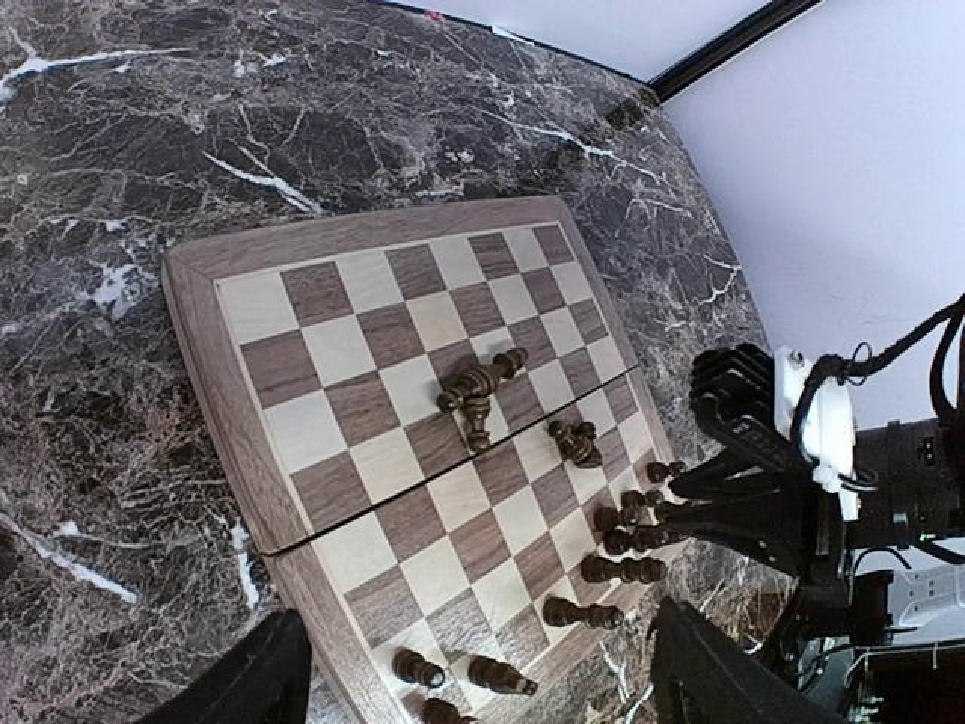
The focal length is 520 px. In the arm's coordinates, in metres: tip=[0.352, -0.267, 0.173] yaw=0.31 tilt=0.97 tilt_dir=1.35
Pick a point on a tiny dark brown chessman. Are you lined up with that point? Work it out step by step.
Tiny dark brown chessman: pixel (493, 674)
Going straight down, the gripper lands at: (289, 591)
Offset right in the picture ≈ 0.093 m
Offset up in the picture ≈ -0.041 m
Picture right, in the arm's axes = (cos(yaw), sin(yaw)) = (cos(0.31), sin(0.31)) = (0.952, 0.305)
Picture up, in the arm's axes = (-sin(yaw), cos(yaw)) = (-0.305, 0.952)
Move = offset right × picture right + offset up × picture up = 0.093 × (0.952, 0.305) + (-0.041) × (-0.305, 0.952) = (0.101, -0.011) m
Goal = tip + move = (0.352, -0.267) + (0.101, -0.011) = (0.453, -0.278) m
Length of the move = √(0.101² + (-0.011)²) = 0.102 m
Lined up (within 0.02 m)? 0.102 ≥ 0.02, so no
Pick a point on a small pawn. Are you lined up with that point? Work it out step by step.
Small pawn: pixel (561, 611)
Going straight down, the gripper lands at: (289, 591)
Offset right in the picture ≈ 0.146 m
Offset up in the picture ≈ -0.015 m
Picture right, in the arm's axes = (cos(yaw), sin(yaw)) = (cos(0.31), sin(0.31)) = (0.952, 0.305)
Picture up, in the arm's axes = (-sin(yaw), cos(yaw)) = (-0.305, 0.952)
Move = offset right × picture right + offset up × picture up = 0.146 × (0.952, 0.305) + (-0.015) × (-0.305, 0.952) = (0.144, 0.030) m
Goal = tip + move = (0.352, -0.267) + (0.144, 0.030) = (0.496, -0.237) m
Length of the move = √(0.144² + 0.030²) = 0.147 m
Lined up (within 0.02 m)? 0.147 ≥ 0.02, so no
